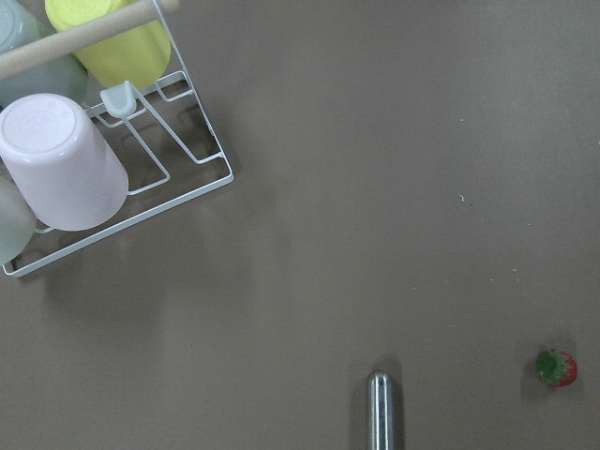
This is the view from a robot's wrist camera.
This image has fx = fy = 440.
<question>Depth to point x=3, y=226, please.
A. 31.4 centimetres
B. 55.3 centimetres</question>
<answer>A.</answer>
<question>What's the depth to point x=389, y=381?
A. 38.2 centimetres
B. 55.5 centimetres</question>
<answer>A.</answer>
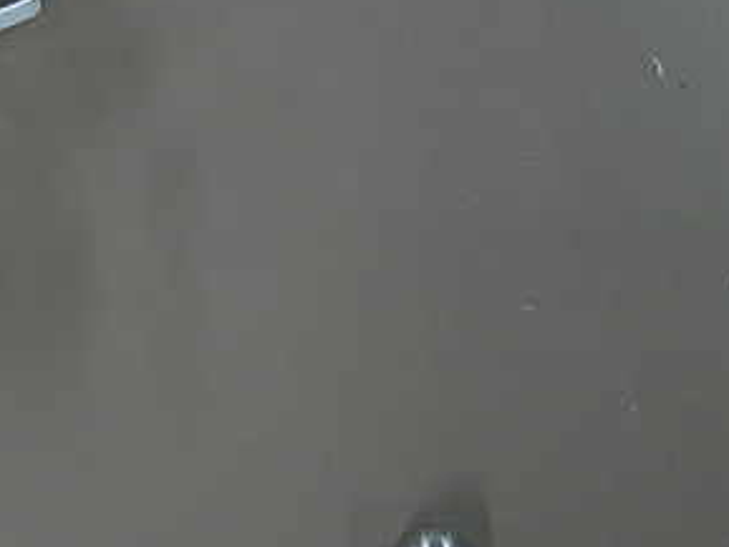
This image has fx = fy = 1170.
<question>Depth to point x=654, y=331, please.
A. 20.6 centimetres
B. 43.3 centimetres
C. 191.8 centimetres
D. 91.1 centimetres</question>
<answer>B.</answer>
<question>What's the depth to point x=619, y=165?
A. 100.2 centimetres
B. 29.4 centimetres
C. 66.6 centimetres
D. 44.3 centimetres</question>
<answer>D.</answer>
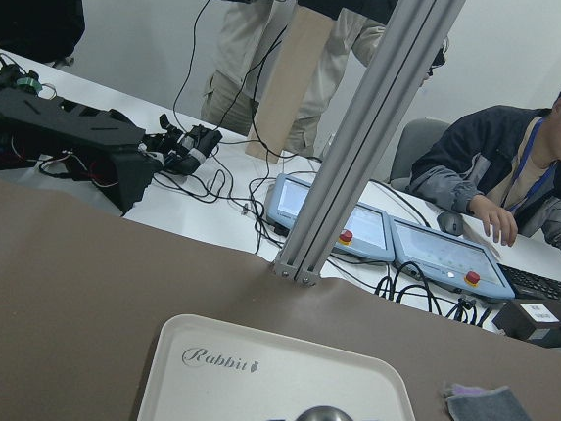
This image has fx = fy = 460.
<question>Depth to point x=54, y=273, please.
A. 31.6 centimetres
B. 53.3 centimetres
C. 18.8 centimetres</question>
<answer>B.</answer>
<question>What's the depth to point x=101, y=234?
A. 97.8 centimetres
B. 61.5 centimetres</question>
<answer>B.</answer>
